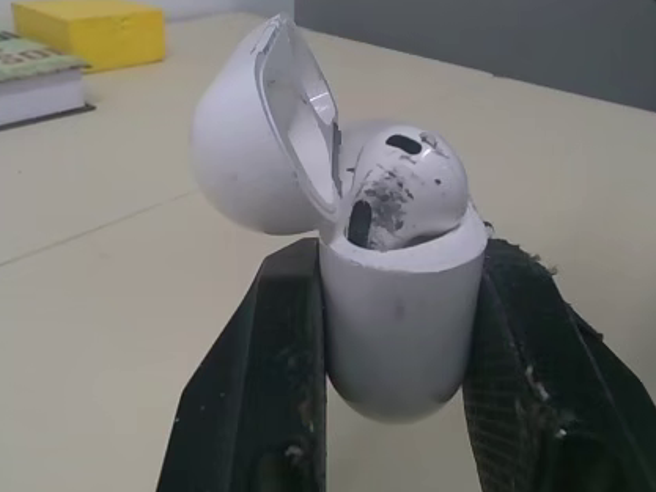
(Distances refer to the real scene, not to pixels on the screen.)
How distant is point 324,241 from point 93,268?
0.769ft

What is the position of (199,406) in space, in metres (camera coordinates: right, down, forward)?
(-0.013, 0.016, 0.064)

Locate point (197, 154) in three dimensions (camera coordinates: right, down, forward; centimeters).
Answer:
(-1.5, -1.1, 7.2)

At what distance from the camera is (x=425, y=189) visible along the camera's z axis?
7.0 cm

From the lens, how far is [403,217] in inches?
2.76

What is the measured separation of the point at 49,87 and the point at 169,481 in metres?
0.45

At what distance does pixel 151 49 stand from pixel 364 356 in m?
0.57

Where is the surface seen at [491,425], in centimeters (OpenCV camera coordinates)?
(1.9, 2.1, 7.2)

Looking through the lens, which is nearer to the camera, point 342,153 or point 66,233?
point 342,153

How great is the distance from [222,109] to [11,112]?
0.42 m

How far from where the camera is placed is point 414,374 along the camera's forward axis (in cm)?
7.6

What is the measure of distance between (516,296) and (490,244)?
0.01 m

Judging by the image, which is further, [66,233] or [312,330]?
[66,233]

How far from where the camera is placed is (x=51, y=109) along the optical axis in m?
0.45

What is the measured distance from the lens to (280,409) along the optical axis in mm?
61

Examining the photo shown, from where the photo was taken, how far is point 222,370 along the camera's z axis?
0.07m

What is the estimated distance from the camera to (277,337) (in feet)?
0.22

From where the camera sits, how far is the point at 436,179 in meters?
0.07

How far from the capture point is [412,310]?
0.231 ft
